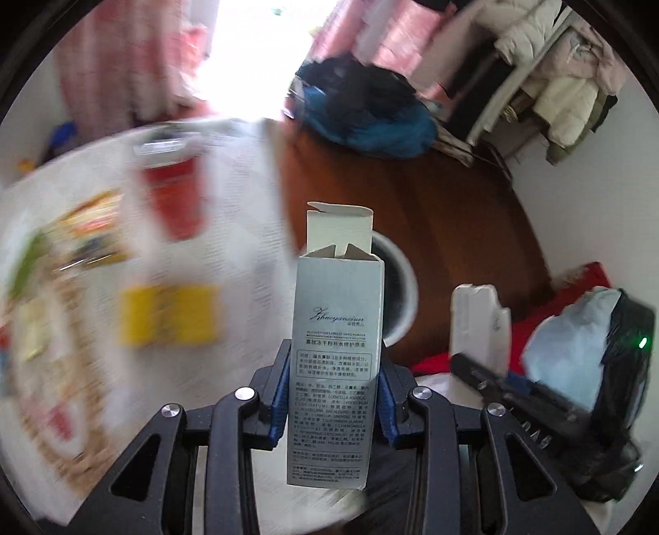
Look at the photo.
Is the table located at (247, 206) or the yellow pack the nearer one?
the yellow pack
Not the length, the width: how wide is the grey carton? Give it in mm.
34 millimeters
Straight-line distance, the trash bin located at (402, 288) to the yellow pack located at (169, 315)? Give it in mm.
437 millimeters
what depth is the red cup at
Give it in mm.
180 millimeters
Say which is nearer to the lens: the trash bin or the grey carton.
the grey carton
